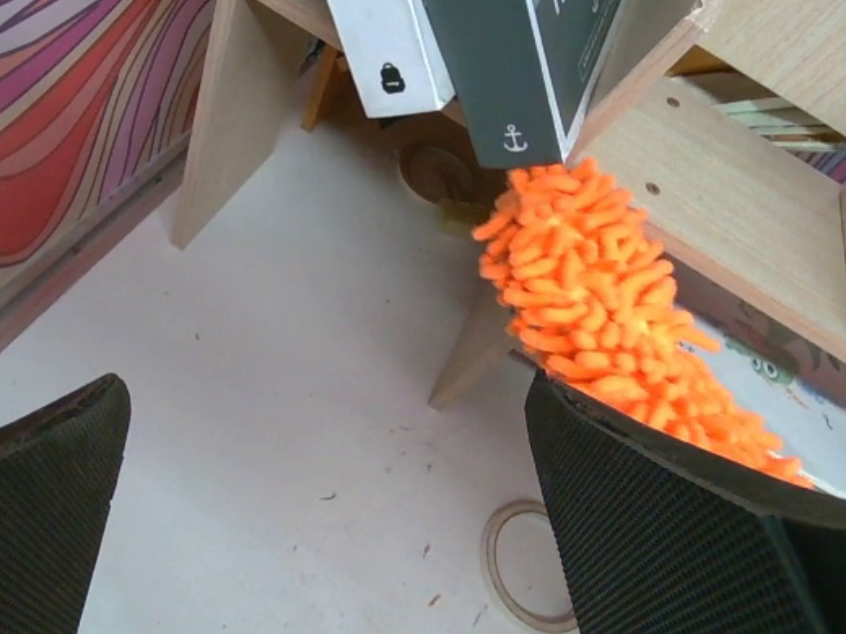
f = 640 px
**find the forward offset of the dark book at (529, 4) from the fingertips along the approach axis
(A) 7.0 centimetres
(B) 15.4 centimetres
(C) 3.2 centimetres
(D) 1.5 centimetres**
B

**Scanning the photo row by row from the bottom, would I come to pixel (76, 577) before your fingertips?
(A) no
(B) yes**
B

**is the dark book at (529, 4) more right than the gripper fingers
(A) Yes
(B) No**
A

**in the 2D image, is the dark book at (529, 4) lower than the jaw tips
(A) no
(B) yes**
A

